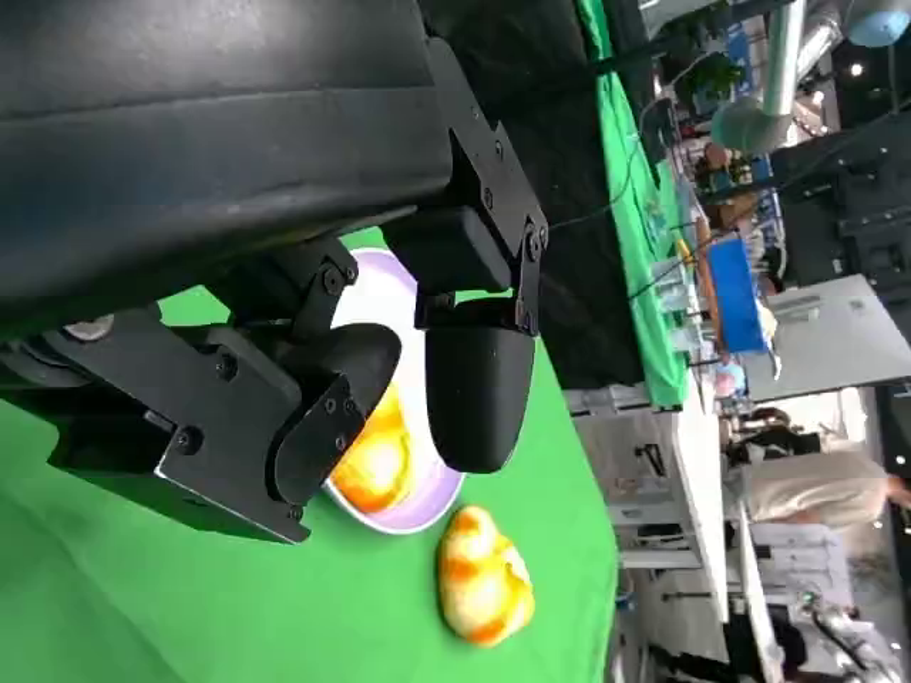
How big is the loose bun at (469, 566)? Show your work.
Actual size ≈ 9.1 cm
Edges: (446, 530), (512, 633)
Size in pixels = √((512 - 446)² + (633 - 530)²) = 122 px
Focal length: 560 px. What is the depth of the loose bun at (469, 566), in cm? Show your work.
Depth = focal length × actual size / size in pixels = 560 × 9.1 / 122 = 41.8 cm
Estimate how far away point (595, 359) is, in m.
1.117
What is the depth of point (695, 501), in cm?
120.8
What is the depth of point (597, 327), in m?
1.094
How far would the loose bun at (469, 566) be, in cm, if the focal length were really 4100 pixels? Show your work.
Depth = focal length × actual size / size in pixels = 4100 × 9.1 / 122 = 305.8 cm
